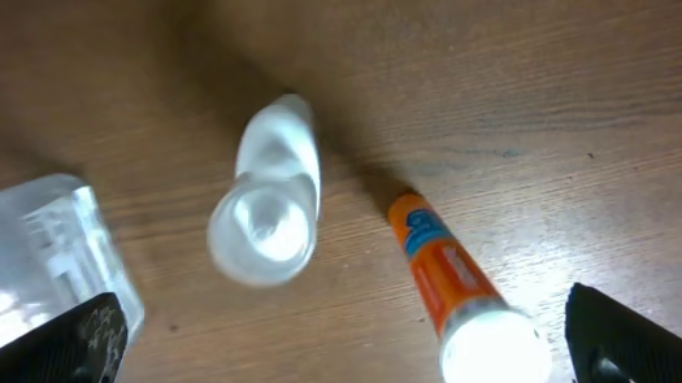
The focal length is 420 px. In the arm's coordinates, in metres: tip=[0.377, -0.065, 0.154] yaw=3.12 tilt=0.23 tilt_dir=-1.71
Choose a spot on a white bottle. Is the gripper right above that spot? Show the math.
White bottle: at (265, 201)
Going straight down, the gripper lands at: (321, 164)
Offset right in the picture ≈ -0.020 m
Offset up in the picture ≈ 0.012 m (measured parallel to the ground, though from here the point appears below the landing spot)
Picture right, in the arm's axes = (cos(yaw), sin(yaw)) = (cos(3.12), sin(3.12)) = (-1.000, 0.022)
Picture up, in the arm's axes = (-sin(yaw), cos(yaw)) = (-0.022, -1.000)
Move = offset right × picture right + offset up × picture up = -0.020 × (-1.000, 0.022) + 0.012 × (-0.022, -1.000) = (0.020, -0.012) m
New position = tip + move = (0.377, -0.065) + (0.020, -0.012) = (0.397, -0.077) m
Distance to move = √(0.020² + (-0.012)²) = 0.023 m
Lined up (within 0.02 m)? 0.023 ≥ 0.02, so no
